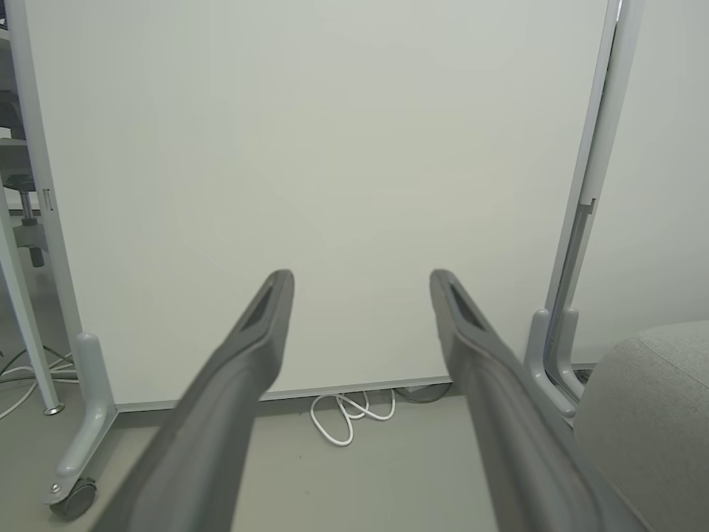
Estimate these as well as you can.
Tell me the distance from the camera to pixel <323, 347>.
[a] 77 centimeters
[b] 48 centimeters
[a] 77 centimeters

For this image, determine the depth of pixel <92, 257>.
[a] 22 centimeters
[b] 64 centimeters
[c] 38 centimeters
[b] 64 centimeters

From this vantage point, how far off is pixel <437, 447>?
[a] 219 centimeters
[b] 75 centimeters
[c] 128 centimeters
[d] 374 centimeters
[b] 75 centimeters

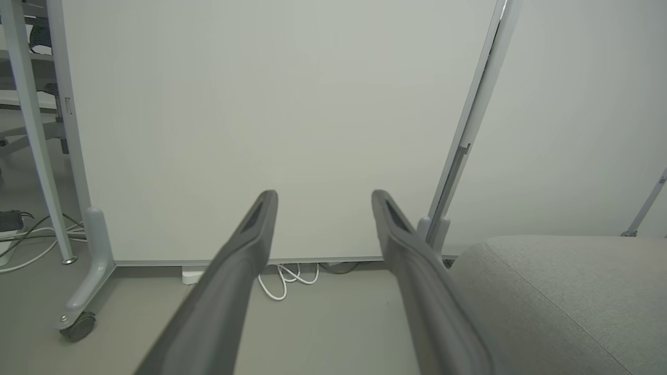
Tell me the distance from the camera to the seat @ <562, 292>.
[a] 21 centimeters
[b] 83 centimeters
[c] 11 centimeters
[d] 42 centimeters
[d] 42 centimeters

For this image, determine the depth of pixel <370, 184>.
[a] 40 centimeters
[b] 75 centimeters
[b] 75 centimeters

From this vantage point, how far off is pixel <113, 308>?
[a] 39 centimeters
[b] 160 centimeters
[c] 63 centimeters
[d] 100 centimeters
[c] 63 centimeters

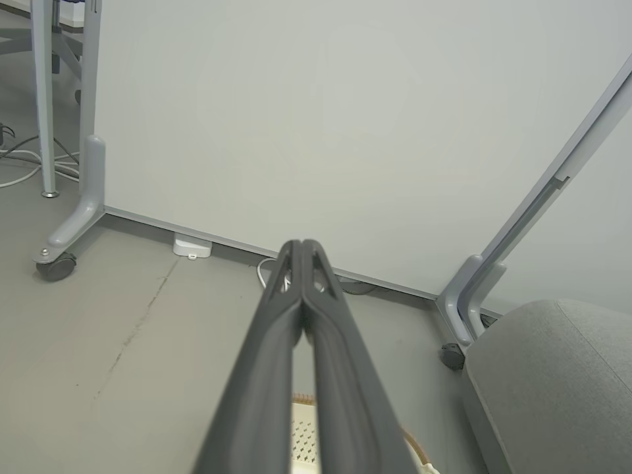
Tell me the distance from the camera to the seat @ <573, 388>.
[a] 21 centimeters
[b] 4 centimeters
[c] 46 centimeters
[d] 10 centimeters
[c] 46 centimeters

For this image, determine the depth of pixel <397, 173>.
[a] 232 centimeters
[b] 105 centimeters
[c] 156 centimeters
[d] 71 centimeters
[d] 71 centimeters

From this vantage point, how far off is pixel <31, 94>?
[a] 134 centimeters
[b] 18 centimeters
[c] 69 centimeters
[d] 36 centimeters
[a] 134 centimeters

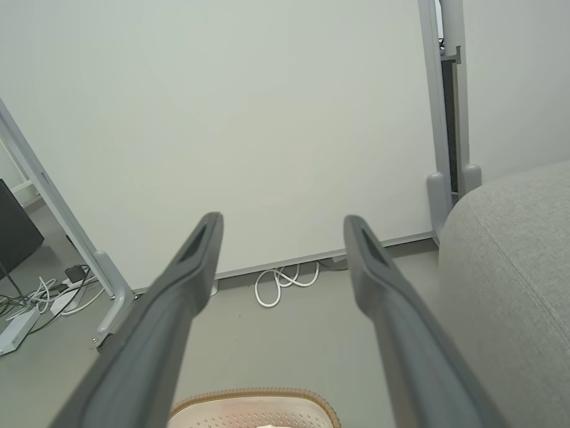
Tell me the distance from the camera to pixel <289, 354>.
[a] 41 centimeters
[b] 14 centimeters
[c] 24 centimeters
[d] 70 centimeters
[d] 70 centimeters

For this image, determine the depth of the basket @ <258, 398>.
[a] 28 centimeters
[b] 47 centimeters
[b] 47 centimeters

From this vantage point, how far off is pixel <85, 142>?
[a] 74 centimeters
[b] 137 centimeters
[a] 74 centimeters

